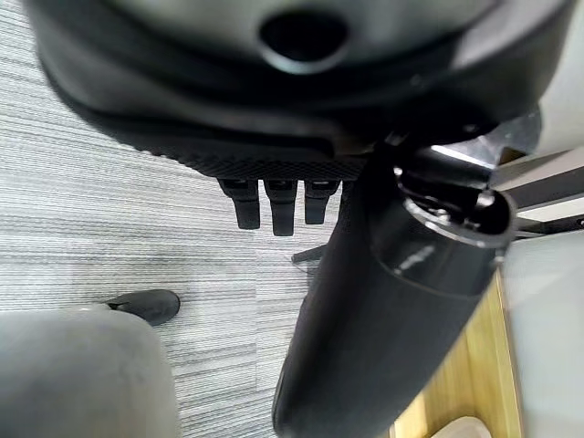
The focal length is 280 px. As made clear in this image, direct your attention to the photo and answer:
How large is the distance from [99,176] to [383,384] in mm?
617

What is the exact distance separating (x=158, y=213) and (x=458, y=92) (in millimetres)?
593

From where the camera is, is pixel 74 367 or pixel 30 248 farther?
pixel 30 248

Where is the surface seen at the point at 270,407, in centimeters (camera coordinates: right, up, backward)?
(-7.7, -39.7, -62.0)

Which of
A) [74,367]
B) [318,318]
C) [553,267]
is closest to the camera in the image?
[318,318]

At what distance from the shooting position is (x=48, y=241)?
47.3 centimetres

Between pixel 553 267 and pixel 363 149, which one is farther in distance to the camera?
pixel 553 267

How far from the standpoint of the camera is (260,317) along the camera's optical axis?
628 millimetres

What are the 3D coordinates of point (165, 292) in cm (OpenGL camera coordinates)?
(-26.1, -11.6, -51.6)

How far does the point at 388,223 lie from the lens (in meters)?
0.049

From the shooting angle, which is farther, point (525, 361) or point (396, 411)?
point (525, 361)

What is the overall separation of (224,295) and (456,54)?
1.996 ft

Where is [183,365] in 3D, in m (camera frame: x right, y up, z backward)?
(-0.238, -0.266, -0.544)

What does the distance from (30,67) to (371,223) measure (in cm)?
72.0

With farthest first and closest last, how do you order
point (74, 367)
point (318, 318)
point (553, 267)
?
1. point (553, 267)
2. point (74, 367)
3. point (318, 318)

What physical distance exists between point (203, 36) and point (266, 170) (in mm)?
40

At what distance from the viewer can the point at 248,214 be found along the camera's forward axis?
0.171 meters

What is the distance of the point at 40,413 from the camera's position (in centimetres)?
13.5

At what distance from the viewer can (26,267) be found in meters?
0.457

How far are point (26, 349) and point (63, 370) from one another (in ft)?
0.078

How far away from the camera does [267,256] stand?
64.9 centimetres

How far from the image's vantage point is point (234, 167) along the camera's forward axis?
0.076 metres

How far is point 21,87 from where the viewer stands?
47.1 centimetres
